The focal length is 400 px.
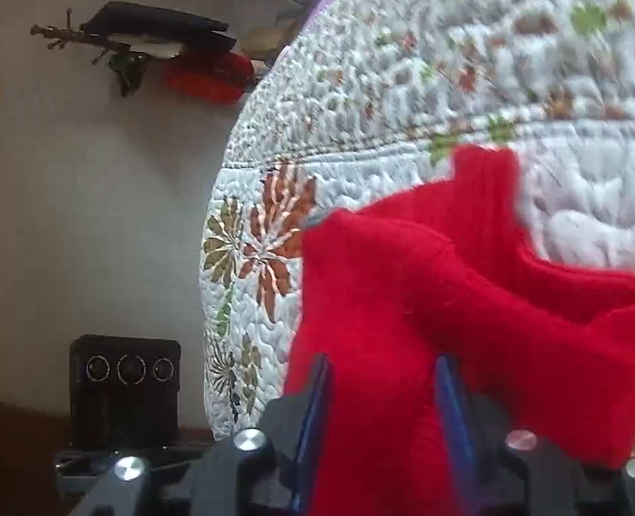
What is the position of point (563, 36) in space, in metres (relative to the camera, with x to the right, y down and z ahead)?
(0.081, -0.079, 0.104)

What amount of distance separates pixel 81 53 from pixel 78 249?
3.611 ft

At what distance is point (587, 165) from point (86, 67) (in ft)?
8.02

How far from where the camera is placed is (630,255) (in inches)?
3.51

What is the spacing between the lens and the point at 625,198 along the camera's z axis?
91 mm

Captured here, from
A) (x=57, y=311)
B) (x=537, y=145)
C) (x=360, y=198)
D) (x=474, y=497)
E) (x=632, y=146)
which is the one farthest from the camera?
(x=57, y=311)

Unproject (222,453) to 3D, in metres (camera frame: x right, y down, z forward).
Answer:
(-0.021, 0.039, 0.074)

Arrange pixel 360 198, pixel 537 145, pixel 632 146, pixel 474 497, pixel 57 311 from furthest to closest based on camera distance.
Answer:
1. pixel 57 311
2. pixel 360 198
3. pixel 537 145
4. pixel 632 146
5. pixel 474 497

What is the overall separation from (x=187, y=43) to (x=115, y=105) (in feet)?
1.77

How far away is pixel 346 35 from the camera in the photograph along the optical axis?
0.29 metres

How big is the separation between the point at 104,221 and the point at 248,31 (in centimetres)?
139.4

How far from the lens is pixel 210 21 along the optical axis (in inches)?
66.94

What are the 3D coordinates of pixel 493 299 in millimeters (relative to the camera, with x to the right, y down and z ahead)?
(57, 14, 121)

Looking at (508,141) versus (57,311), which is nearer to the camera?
(508,141)

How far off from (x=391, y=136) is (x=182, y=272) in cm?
226.2

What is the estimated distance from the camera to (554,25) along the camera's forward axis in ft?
0.35

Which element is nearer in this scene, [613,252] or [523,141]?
[613,252]

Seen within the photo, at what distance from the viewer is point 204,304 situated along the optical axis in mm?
648

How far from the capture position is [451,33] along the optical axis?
0.536ft

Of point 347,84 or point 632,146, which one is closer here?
point 632,146

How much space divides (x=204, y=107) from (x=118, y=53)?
0.64 m

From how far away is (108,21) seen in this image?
61.80 inches

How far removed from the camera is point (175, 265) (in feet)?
7.52
